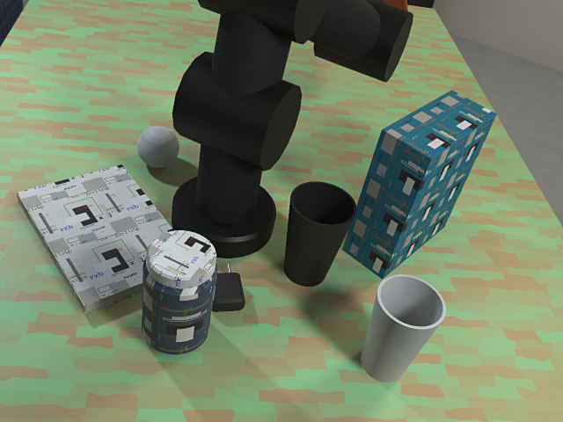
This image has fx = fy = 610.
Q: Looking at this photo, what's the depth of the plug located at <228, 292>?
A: Its depth is about 668 mm.
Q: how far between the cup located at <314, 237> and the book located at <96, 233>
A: I get 255 mm.
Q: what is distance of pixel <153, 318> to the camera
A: Estimated at 586 mm.
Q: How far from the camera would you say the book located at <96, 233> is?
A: The camera is 706 mm from the book located at <96, 233>.
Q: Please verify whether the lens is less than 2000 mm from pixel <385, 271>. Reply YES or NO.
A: YES
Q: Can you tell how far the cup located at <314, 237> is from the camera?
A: 657 mm.
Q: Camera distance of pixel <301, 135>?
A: Approximately 958 mm.
